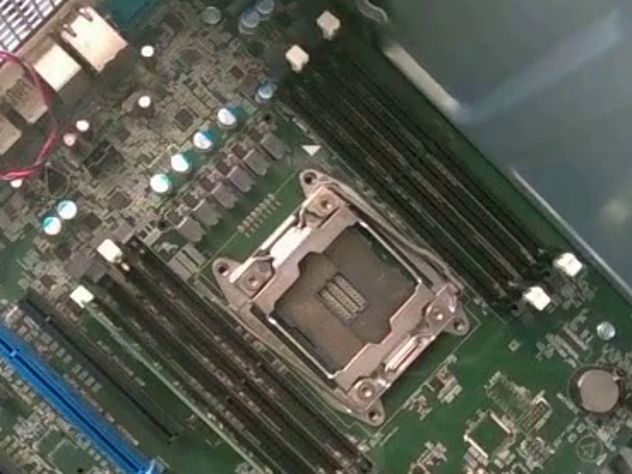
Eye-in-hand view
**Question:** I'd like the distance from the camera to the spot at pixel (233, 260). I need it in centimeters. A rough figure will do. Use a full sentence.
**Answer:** The range from the camera to the spot at pixel (233, 260) is 30 cm.

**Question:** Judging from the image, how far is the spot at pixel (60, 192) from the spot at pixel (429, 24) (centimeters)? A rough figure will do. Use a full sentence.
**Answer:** The distance from the spot at pixel (60, 192) to the spot at pixel (429, 24) is 17 cm.

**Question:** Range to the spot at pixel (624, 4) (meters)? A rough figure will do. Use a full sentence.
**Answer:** The spot at pixel (624, 4) sits 0.20 m from the camera.

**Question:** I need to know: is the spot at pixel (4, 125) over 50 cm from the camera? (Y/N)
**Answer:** N

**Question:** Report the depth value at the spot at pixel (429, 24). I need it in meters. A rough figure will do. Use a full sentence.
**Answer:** The spot at pixel (429, 24) sits 0.28 m from the camera.

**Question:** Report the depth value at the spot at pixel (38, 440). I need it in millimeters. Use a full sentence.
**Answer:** The range from the camera to the spot at pixel (38, 440) is 281 mm.

